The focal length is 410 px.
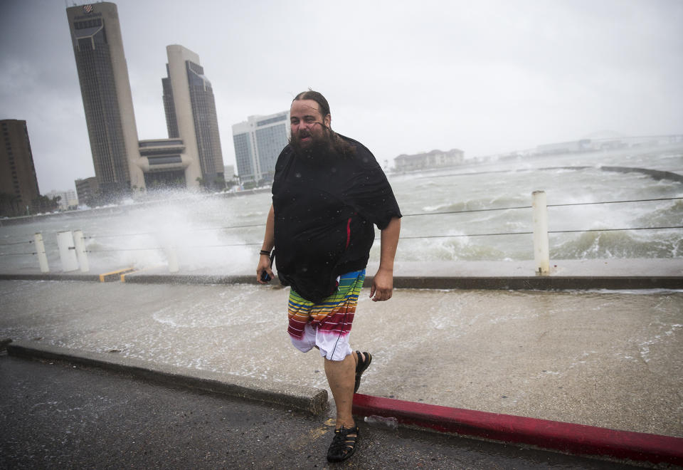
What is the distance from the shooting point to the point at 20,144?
49031mm

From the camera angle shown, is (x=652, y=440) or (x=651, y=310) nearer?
(x=652, y=440)

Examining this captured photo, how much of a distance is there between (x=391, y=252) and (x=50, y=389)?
10.2 feet

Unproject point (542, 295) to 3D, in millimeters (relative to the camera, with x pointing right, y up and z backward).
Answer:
(2212, -662, -4543)

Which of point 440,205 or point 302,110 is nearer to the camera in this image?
point 302,110

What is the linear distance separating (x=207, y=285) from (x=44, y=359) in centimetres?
285

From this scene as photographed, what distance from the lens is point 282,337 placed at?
414 centimetres

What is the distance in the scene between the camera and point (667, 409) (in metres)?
2.23

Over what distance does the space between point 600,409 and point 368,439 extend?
4.28 ft

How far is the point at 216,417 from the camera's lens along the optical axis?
2.66 metres

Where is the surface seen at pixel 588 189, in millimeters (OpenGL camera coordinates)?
(17478, 3244, -29188)

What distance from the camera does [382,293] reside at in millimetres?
2203

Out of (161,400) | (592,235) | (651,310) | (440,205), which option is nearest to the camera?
(161,400)

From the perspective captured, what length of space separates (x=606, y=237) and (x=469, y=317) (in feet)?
27.8

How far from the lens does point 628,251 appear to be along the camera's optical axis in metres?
9.48

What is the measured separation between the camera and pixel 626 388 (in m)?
2.49

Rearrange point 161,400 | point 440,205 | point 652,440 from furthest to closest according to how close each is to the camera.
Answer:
point 440,205
point 161,400
point 652,440

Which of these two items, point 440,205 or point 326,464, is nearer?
point 326,464

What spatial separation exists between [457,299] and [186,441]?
3292mm

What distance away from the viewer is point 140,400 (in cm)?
302

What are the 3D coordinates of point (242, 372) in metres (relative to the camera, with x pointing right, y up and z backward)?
(-0.82, -1.13, -3.39)

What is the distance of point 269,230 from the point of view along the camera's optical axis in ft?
8.40

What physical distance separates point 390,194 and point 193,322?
3621 mm
